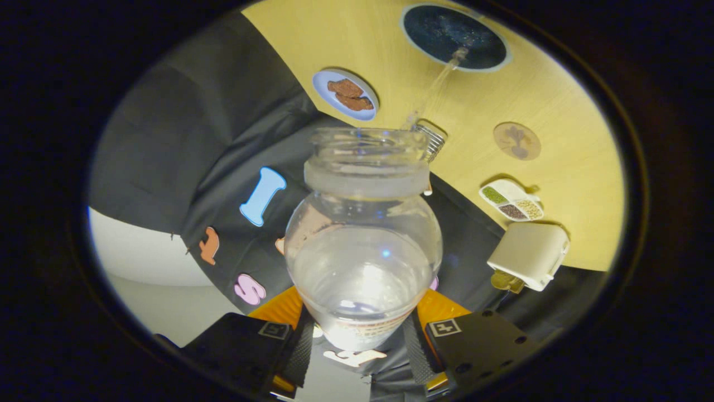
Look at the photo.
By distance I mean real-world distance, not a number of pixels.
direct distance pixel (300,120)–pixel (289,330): 89.7 cm
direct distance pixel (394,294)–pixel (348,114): 53.9 cm
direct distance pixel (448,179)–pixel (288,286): 84.6 cm
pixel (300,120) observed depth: 73.3 cm
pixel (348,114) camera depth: 46.9 cm
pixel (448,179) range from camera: 54.5 cm
